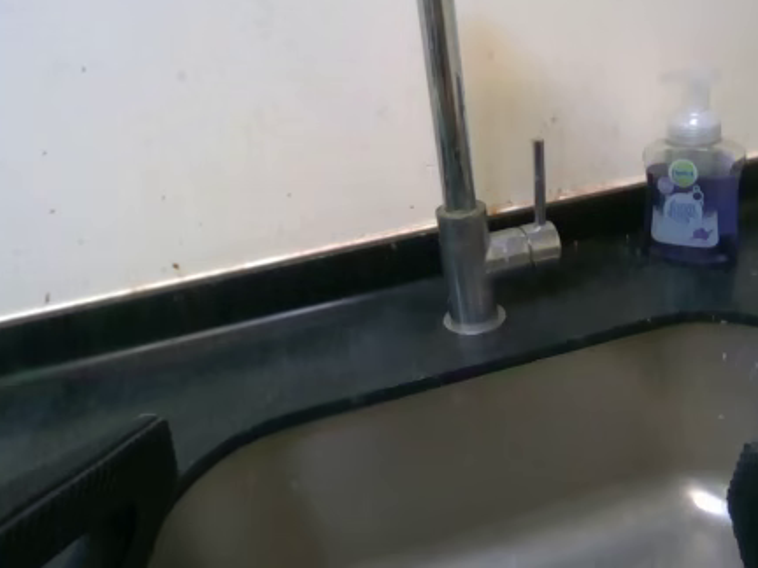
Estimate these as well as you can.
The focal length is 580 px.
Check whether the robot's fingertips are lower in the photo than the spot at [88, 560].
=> No.
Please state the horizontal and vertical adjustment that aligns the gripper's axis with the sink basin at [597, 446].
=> 10.7 centimetres to the right, 26.2 centimetres down.
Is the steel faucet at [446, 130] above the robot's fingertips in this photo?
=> Yes.
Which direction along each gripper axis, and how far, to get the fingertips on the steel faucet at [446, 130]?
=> 1.0 centimetres to the left, 3.4 centimetres down, 32.2 centimetres forward.
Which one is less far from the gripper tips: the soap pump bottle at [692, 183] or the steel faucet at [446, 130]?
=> The steel faucet.
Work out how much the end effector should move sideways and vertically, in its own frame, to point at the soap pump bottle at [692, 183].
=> 19.3 centimetres to the right, 9.6 centimetres down.
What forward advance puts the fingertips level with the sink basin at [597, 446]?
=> 25.4 centimetres.
